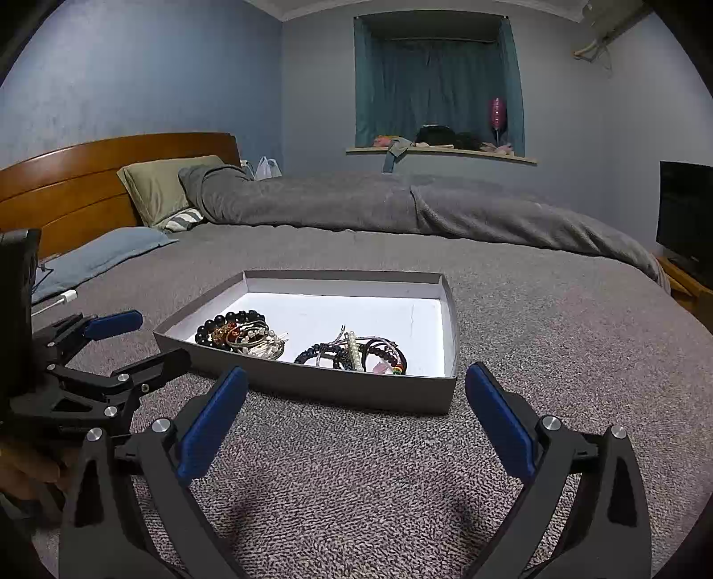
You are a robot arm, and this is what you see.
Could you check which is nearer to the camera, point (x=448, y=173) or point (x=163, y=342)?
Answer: point (x=163, y=342)
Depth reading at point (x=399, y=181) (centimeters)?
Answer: 114 centimetres
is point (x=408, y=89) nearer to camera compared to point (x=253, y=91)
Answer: no
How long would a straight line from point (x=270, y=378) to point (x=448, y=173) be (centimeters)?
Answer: 223 centimetres
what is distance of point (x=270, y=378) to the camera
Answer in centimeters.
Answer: 20 centimetres
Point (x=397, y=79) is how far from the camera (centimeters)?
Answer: 219 centimetres
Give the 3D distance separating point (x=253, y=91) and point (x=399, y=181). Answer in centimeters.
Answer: 172 centimetres
